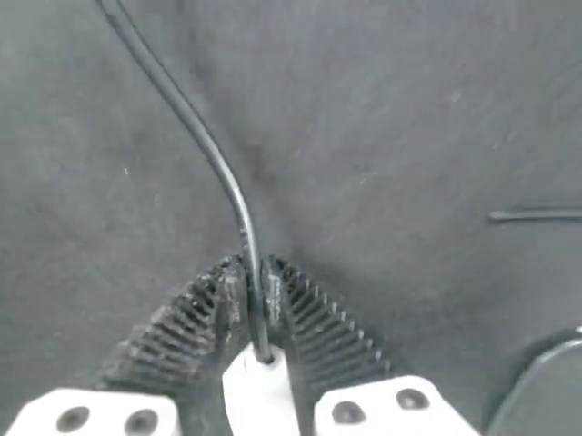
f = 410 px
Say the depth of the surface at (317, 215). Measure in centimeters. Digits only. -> 15.5
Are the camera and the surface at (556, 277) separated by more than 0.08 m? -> Yes.
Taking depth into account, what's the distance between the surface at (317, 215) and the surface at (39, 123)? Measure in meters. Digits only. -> 0.101
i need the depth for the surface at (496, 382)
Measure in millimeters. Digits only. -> 173
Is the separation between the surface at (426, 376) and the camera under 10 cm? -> No.
